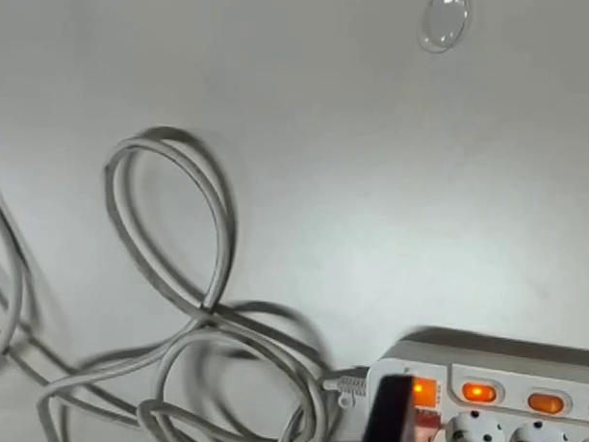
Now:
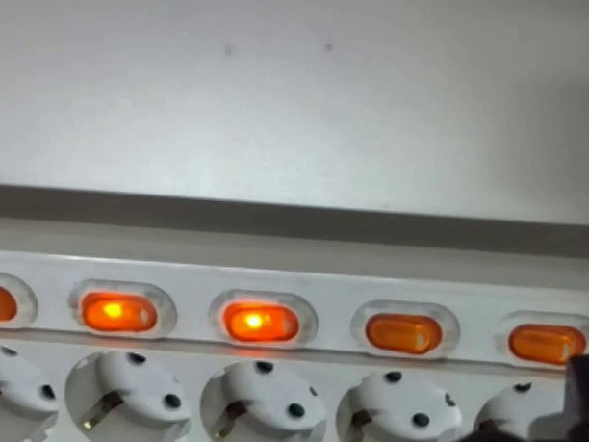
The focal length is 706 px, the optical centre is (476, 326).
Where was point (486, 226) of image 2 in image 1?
out of view
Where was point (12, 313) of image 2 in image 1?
[560, 409]
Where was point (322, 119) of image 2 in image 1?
out of view
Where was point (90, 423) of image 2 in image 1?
out of view
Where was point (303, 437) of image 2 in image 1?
out of view
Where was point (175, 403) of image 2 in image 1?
out of view
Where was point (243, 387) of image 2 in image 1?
out of view
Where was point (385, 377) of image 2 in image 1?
out of view
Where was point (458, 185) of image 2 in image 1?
out of view
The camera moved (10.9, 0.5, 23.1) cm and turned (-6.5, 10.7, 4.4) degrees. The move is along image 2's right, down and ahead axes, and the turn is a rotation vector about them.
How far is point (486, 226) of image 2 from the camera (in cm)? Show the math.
Match in image 1: out of view, so can't triangulate
Depth ≈ 22.5 cm
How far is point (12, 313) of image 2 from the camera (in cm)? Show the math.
Match in image 1: (560, 409)
Lens distortion: small
With the camera's turn undone = (560, 409) rotated by (6.5, -10.7, -4.4) degrees = (431, 327)
Disparity in x = 431 - 12 = 419 px
Pixels from centre = 431 - 476 = -45 px
Depth = (focal length × move right - pixels from centre × move ahead) / disparity = (706 × 10.9 - (-45) × 23.1) / 419 = (7695.4 - (-1039.5)) / 419 = 8734.9 / 419 = 20.8 cm
